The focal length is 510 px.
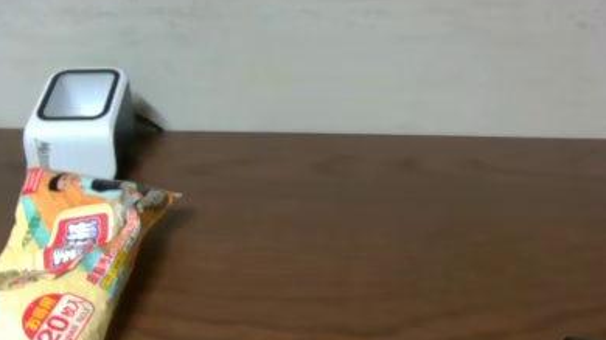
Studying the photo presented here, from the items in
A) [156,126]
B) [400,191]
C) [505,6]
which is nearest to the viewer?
[400,191]

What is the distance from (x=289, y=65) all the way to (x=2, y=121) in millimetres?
374

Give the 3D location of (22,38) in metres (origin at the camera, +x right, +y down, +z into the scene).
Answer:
(-0.324, -0.152, 0.583)

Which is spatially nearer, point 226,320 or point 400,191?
point 226,320

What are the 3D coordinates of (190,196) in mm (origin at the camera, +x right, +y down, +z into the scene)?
(-109, 26, 483)

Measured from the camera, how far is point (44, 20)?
0.573 m

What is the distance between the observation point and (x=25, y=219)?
374 millimetres

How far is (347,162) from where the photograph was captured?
0.548 meters

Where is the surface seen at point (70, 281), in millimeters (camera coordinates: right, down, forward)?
(-143, 69, 301)

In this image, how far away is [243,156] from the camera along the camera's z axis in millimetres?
561

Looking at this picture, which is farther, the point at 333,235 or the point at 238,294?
the point at 333,235

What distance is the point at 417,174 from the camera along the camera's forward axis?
1.713 ft

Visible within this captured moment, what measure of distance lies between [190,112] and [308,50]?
0.161m

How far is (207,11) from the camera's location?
1.845 feet

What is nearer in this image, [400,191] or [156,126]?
[400,191]

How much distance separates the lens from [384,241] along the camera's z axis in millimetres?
416

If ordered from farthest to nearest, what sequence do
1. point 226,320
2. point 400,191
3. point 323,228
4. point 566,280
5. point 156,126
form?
point 156,126
point 400,191
point 323,228
point 566,280
point 226,320

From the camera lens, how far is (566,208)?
0.463 metres

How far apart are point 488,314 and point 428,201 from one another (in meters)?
0.151

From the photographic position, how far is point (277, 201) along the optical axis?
0.474m

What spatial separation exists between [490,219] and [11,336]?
0.375 metres

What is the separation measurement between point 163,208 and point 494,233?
0.275m

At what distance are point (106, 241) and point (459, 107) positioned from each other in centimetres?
42.4
